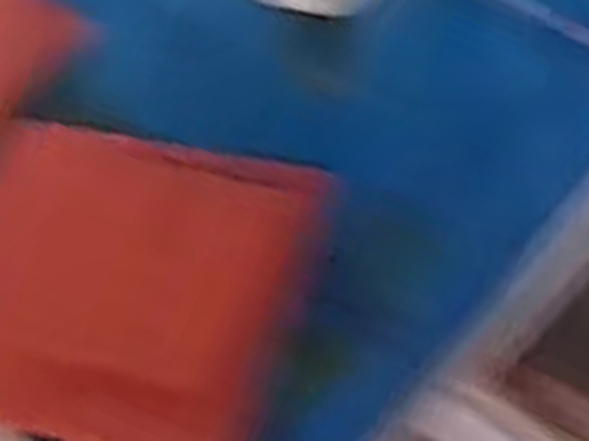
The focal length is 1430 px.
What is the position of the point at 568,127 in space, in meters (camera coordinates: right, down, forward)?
(0.112, -0.038, 0.579)

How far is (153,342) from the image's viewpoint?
0.520 meters

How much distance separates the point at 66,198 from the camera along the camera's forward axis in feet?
1.802

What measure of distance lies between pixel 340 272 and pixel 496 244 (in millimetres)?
63

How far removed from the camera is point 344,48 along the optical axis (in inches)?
23.86

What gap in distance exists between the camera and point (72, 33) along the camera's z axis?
62.0cm

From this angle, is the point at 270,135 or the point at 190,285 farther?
the point at 270,135

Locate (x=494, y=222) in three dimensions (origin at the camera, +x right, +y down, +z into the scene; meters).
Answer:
(0.079, 0.001, 0.563)

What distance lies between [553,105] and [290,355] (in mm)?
153

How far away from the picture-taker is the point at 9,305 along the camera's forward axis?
538 mm

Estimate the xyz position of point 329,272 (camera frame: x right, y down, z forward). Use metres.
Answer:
(0.013, 0.020, 0.553)

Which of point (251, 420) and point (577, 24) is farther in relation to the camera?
point (577, 24)

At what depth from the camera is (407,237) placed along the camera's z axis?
0.560 m

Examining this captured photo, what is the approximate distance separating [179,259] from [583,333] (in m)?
0.230

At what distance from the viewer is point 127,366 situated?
51.9cm

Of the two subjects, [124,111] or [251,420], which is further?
[124,111]

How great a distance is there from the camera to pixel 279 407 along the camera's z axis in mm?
520

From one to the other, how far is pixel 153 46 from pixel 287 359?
0.540ft

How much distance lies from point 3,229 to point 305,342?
12.4 cm

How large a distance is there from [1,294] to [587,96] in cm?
24.7

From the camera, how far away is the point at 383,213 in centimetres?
56.5
